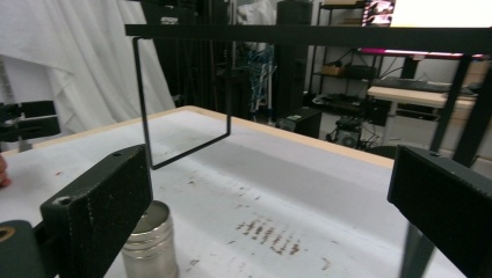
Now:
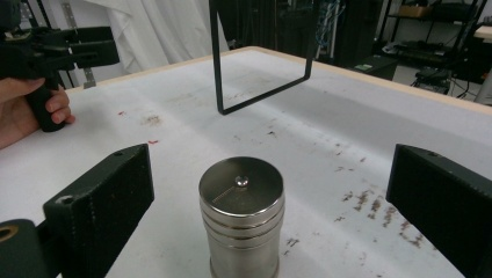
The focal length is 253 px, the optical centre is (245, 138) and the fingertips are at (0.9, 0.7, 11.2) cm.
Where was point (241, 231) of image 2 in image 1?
[142, 243]
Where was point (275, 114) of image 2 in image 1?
[197, 166]
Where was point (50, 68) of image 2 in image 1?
out of view
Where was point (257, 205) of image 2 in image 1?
[152, 225]
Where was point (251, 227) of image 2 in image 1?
[149, 241]
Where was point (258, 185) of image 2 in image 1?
[153, 213]
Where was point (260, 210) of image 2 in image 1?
[154, 228]
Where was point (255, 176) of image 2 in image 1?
[153, 210]
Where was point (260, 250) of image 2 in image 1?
[157, 258]
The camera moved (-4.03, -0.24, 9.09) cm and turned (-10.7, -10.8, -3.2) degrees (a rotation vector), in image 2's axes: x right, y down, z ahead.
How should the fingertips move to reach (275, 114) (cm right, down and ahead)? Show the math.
In image 1: (197, 166)
Lens distortion: small
Without the rotation = (197, 166) rotated by (10.7, 10.8, 3.2) degrees = (245, 117)
Shift in x = 245 - 275 = -30 px
Pixels from centre = 245 - 245 = 0 px
Depth = (focal length · move right - pixels from centre · move ahead) / shift = (253 · (-4.03) - 0 · 9.09) / (-30) = (-1019.59 - 0) / (-30) = -1019.59 / (-30) = 34.0 cm
Right of the camera = (x - centre x) · depth / focal length = (275 - 245) · 34.0 / 253 = 4.0 cm
Down from the camera = (y - centre y) · depth / focal length = (114 - 138) · 34.0 / 253 = -3.2 cm
From the fingertips = (right, down, depth) - fingertips = (4.0, -3.2, 34.0) - (0.9, 0.7, 11.2) = (3.1, -3.9, 22.8) cm
Between the fingers? no
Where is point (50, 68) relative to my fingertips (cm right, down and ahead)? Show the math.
In image 1: out of view, so can't triangulate
Depth ≈ 22.8 cm
Right of the camera ≈ -17.8 cm
Down from the camera ≈ -6.3 cm
From the fingertips = (right, down, depth) - fingertips = (-17.8, -6.3, 22.8) - (0.9, 0.7, 11.2) = (-18.7, -7.0, 11.6) cm
Between the fingers? no
